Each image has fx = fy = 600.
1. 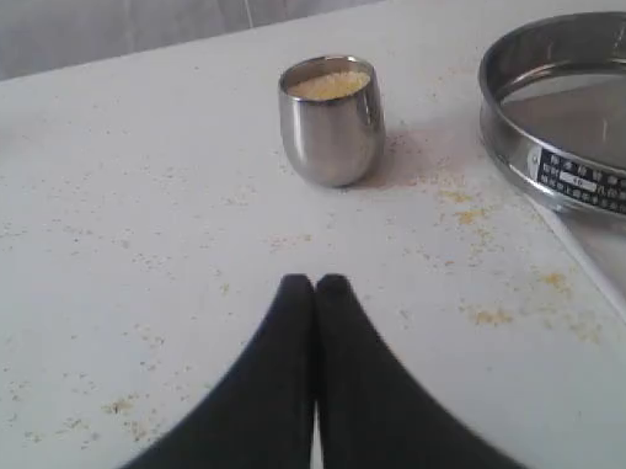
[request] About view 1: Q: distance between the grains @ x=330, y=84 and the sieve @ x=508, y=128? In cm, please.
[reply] 12.2 cm
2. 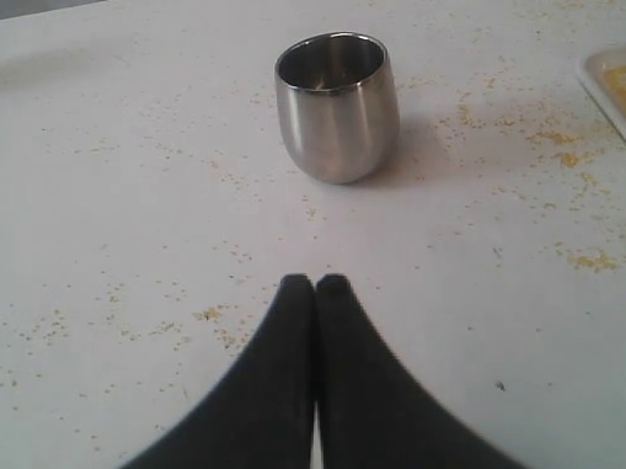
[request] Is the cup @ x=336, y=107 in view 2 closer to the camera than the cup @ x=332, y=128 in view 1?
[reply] yes
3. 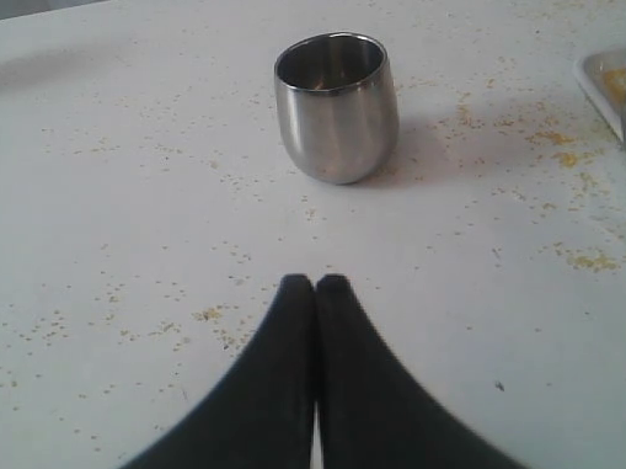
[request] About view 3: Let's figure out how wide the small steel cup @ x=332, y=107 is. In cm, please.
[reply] 7.0 cm
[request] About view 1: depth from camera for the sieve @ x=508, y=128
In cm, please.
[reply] 36.4 cm
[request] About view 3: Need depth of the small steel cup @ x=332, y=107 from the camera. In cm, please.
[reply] 33.0 cm
